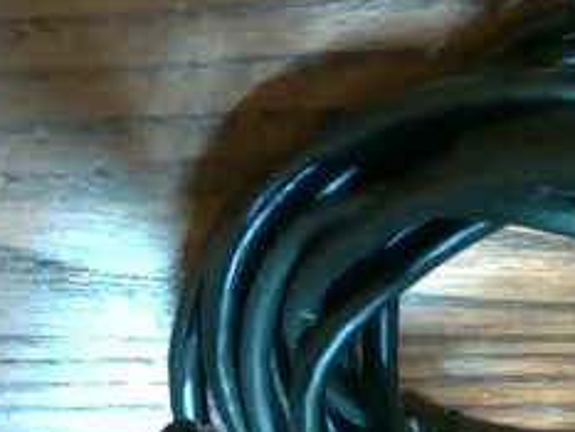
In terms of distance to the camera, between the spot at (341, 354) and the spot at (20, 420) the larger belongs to the spot at (20, 420).
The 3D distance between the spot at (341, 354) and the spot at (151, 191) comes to 33 millimetres.
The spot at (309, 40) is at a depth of 100 millimetres.
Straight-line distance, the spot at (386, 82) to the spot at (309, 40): 12 millimetres.
